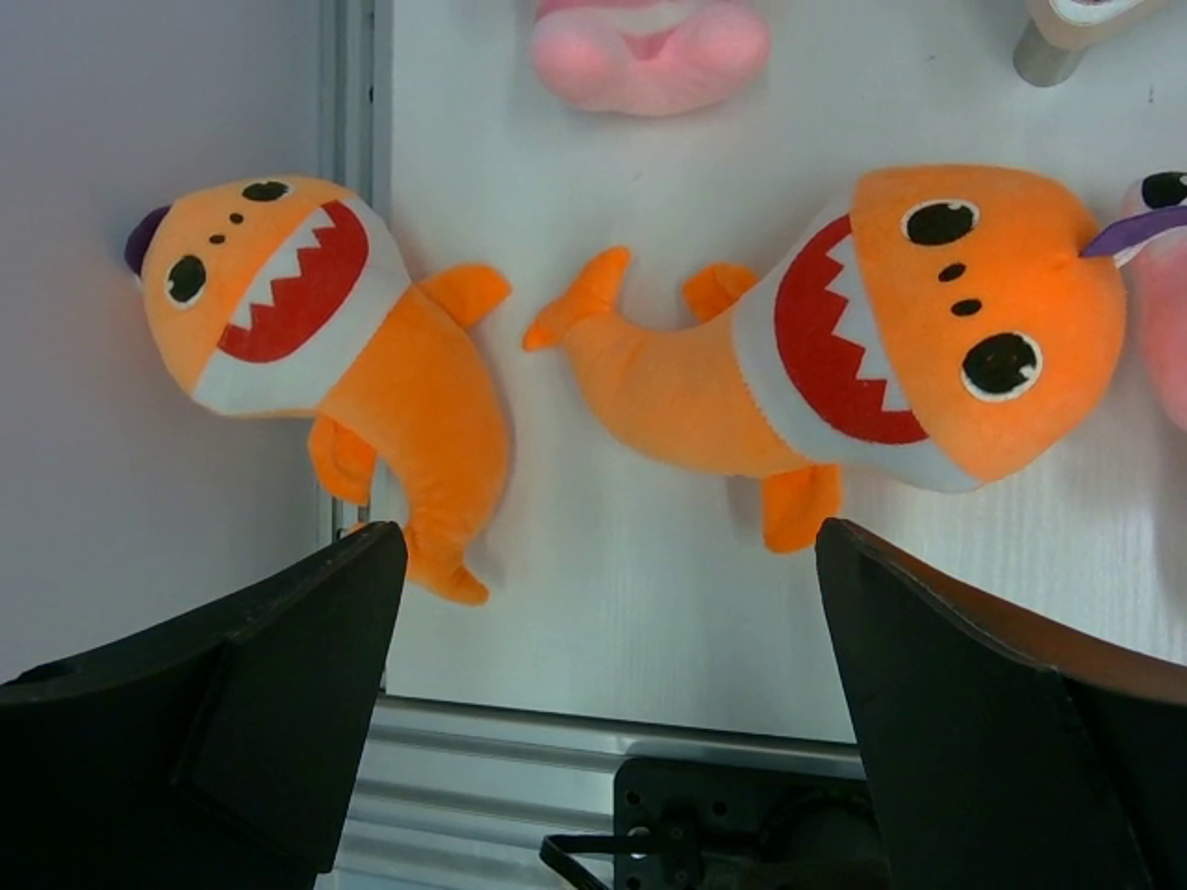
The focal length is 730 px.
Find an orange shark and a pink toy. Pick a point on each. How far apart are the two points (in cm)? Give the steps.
Orange shark: pixel (286, 310), depth ≈ 30.2 cm
Pink toy: pixel (633, 56), depth ≈ 29.2 cm
Difference across the image ≈ 17.7 cm
Depth difference = 30.2 - 29.2 = 1.0 cm
Total distance = √(difference across the image² + depth difference²) = √(17.7² + 1.0²) = 17.7 cm
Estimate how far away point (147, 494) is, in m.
0.34
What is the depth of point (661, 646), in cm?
34.2
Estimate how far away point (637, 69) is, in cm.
29.5
